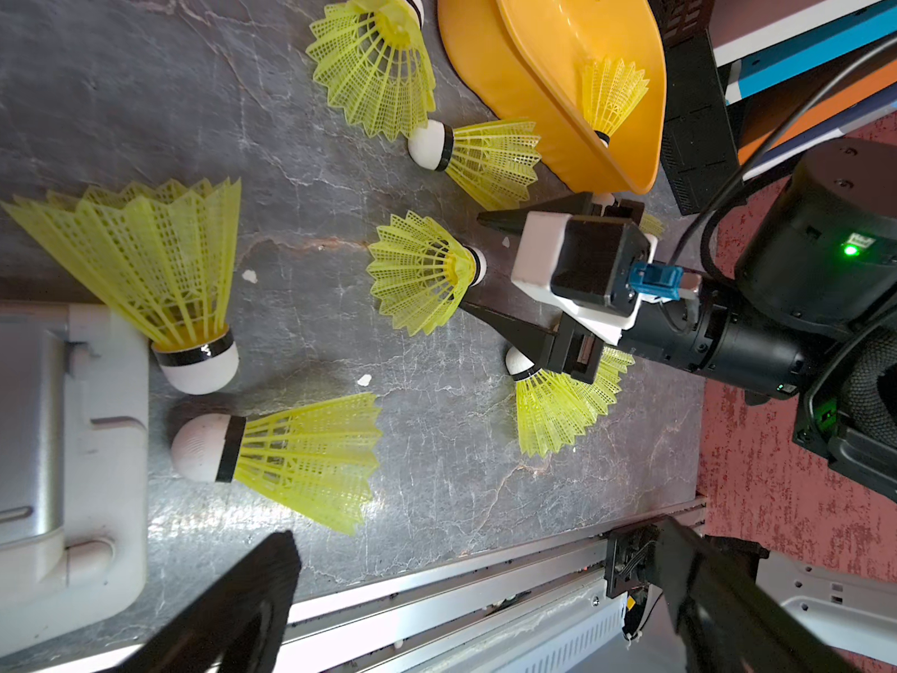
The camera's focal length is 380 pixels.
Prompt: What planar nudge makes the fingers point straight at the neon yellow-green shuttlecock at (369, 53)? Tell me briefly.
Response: Shift 2.5 inches left and 4.9 inches up.

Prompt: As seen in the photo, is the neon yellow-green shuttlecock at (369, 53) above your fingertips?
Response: Yes.

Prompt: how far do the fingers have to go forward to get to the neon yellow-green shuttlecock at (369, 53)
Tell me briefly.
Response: About 8.0 inches along the axis.

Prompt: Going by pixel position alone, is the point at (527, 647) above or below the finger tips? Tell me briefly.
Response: In the shot, the point at (527, 647) is below the finger tips.

